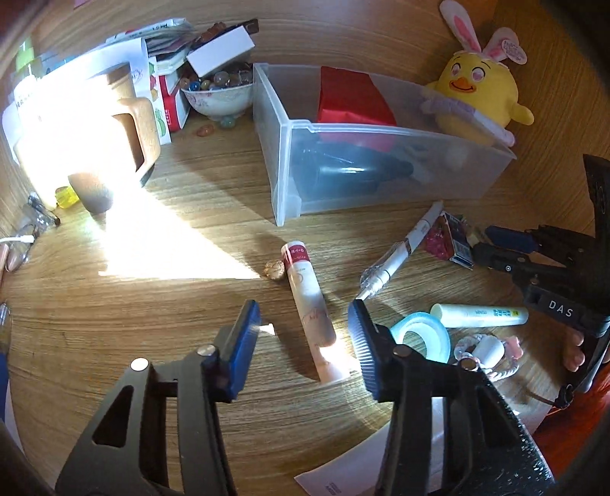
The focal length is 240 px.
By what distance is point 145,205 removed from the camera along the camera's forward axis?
163mm

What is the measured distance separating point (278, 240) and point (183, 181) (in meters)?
0.107

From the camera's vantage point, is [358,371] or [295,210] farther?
[295,210]

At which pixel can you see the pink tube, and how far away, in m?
(311, 305), 0.117 m

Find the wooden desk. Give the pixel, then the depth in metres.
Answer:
(153, 305), 0.119 metres

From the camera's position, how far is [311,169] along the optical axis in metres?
0.131

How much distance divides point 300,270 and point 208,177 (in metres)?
0.123

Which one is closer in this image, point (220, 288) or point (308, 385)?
point (308, 385)

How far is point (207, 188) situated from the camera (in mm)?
179

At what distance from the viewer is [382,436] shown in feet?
0.279

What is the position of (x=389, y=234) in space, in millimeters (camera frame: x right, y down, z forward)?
(64, -10, 169)

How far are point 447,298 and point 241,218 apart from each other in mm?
159

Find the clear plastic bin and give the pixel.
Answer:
[290,168]

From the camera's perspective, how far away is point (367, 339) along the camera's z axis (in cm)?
8.2

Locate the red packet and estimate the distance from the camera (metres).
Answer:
(351, 99), 0.144 metres

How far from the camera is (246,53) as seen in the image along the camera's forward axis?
0.199 metres

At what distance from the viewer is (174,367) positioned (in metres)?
0.067

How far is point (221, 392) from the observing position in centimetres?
6.1

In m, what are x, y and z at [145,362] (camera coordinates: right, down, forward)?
(-0.058, 0.042, 0.063)

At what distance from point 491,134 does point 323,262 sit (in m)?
0.301

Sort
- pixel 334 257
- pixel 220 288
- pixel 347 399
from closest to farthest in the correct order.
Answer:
pixel 347 399 < pixel 220 288 < pixel 334 257
